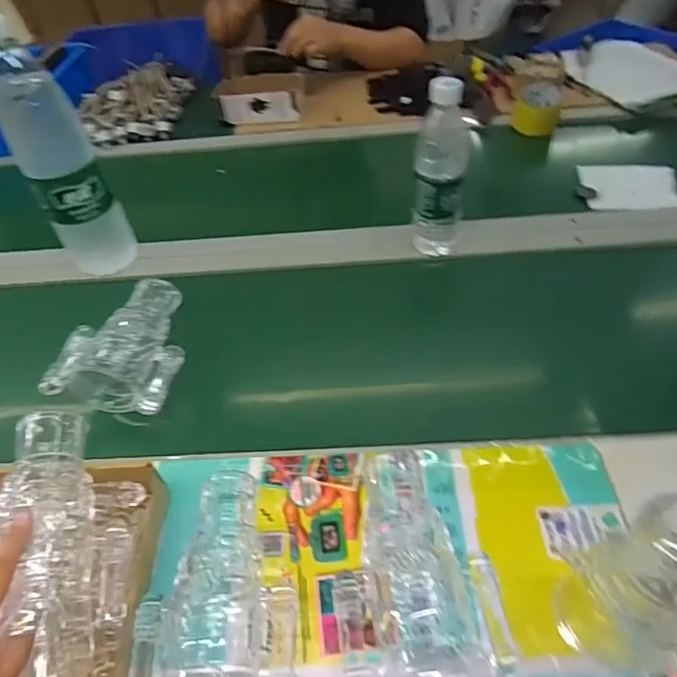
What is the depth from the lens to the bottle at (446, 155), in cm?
66.6
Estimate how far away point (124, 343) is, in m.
0.594
